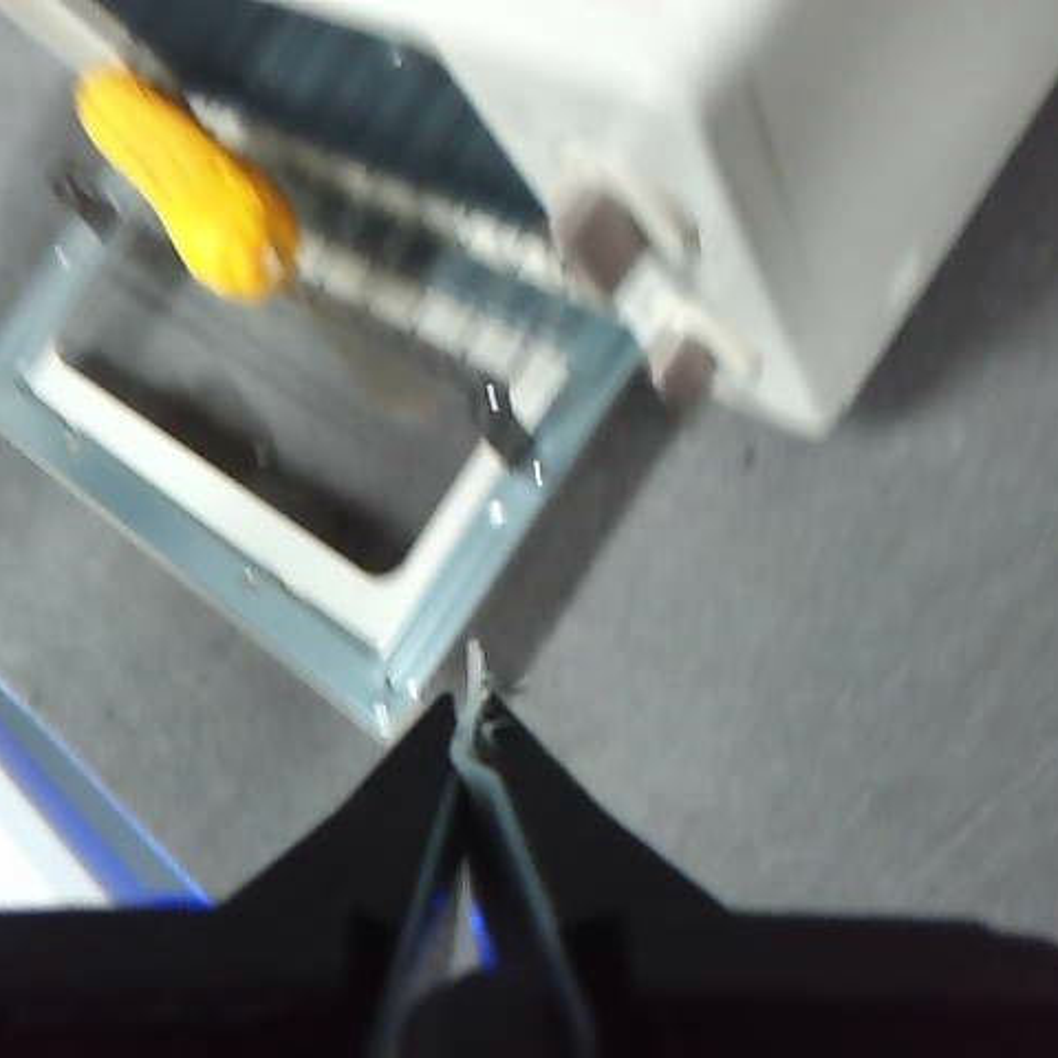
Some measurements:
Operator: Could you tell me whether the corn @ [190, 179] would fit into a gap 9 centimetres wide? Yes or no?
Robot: Yes
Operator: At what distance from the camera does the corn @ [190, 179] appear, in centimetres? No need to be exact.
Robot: 33 centimetres
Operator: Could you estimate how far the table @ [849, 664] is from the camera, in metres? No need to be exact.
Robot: 0.31 metres
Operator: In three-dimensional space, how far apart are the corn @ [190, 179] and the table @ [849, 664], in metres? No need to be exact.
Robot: 0.26 metres
